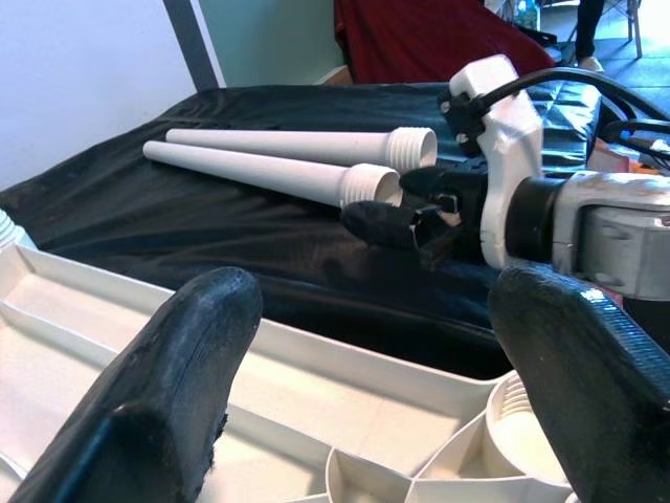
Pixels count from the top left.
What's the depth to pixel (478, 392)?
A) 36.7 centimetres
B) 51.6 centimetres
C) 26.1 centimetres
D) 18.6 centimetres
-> D)
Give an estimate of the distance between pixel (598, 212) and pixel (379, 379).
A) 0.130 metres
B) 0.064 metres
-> A)
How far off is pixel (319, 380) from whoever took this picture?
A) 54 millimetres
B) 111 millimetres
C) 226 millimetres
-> C)
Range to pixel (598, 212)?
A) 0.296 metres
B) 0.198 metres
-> B)
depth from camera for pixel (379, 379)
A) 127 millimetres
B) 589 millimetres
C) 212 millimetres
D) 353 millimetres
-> C)
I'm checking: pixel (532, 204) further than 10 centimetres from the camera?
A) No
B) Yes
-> B)
